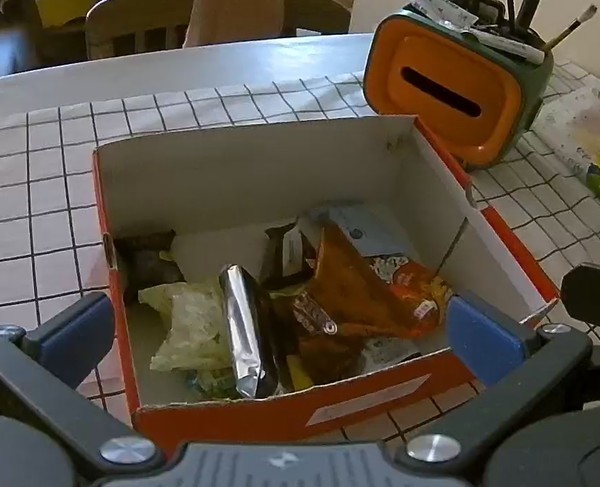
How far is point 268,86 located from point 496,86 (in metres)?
0.284

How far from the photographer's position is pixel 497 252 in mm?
373

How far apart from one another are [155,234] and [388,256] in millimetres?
192

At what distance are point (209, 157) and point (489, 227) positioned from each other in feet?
0.733

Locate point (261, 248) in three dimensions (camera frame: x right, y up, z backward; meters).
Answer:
(-0.033, -0.004, -0.456)

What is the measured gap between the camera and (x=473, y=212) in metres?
0.394

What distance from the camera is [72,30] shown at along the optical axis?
5.911 ft

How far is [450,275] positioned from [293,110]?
0.289 metres

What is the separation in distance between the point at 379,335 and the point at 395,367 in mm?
69

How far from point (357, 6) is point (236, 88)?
0.830 m

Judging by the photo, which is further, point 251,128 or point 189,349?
point 251,128

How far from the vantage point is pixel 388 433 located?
362 mm

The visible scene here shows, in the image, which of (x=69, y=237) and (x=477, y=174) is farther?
(x=477, y=174)

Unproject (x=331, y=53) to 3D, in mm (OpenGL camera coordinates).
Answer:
(48, 272, -719)

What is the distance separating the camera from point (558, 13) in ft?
2.631

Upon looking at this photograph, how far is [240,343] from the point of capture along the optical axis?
326 millimetres

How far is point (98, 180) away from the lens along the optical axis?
333mm

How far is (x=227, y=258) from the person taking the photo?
1.452 feet

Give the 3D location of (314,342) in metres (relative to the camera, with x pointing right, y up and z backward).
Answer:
(0.010, -0.065, -0.339)

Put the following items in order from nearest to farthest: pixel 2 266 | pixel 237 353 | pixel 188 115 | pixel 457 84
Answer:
pixel 237 353
pixel 2 266
pixel 457 84
pixel 188 115

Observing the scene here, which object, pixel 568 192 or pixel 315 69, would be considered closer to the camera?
pixel 568 192

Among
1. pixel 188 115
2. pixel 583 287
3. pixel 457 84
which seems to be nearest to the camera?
pixel 583 287

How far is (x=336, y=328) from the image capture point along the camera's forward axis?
327mm
